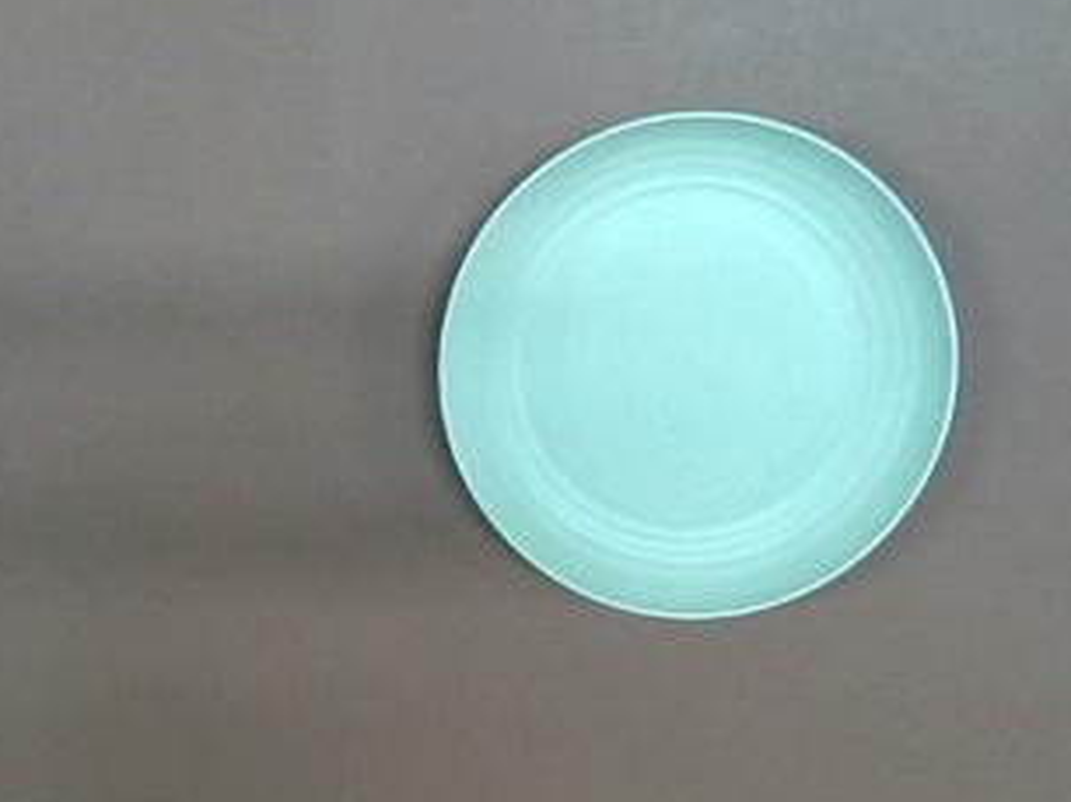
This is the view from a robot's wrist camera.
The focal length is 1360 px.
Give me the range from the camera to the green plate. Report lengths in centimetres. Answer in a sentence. By my estimate, the green plate is 60 cm from the camera.
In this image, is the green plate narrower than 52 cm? yep
